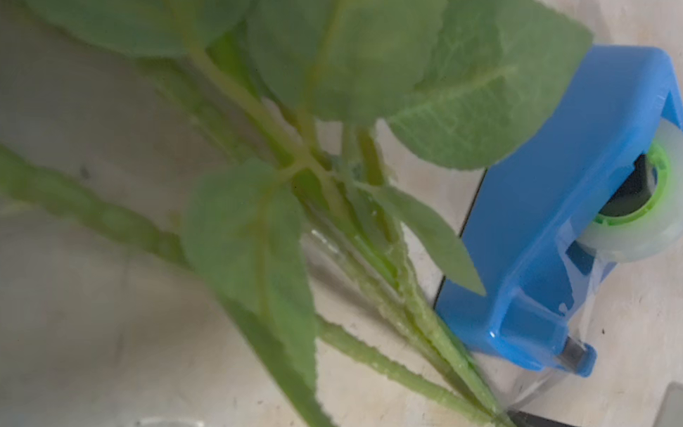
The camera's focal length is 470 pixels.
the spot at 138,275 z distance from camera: 4 in
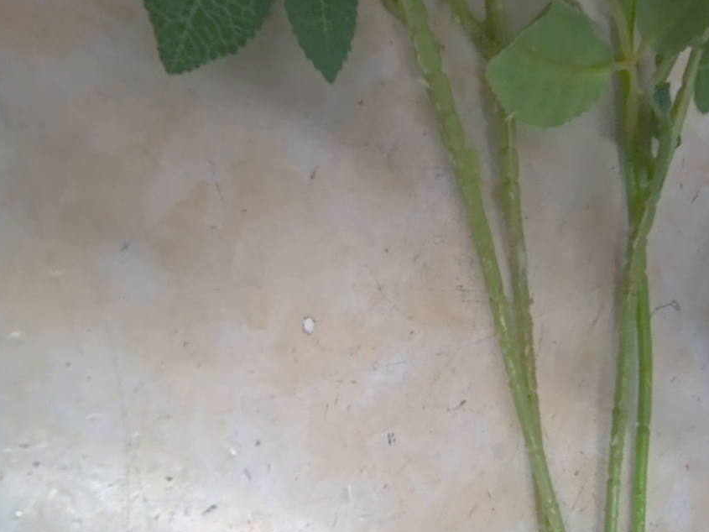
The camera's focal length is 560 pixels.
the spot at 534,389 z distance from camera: 8 in
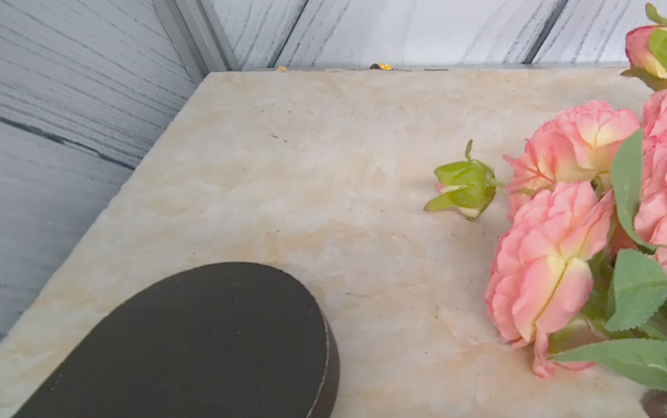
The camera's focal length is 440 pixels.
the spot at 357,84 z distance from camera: 14 in
